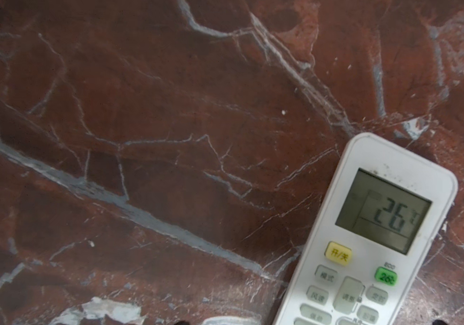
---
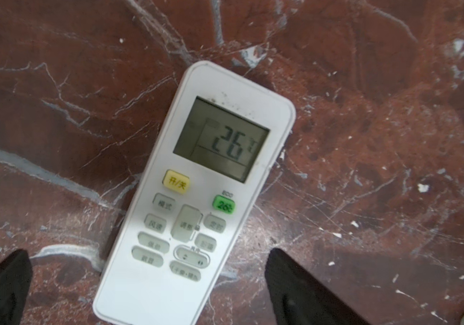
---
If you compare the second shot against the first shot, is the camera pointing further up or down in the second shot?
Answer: down
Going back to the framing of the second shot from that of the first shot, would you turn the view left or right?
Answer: right
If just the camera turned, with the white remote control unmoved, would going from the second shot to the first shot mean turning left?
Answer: yes
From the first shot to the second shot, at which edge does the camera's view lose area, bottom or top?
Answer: top
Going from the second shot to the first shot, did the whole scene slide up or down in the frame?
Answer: down
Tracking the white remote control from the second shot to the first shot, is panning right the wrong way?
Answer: no
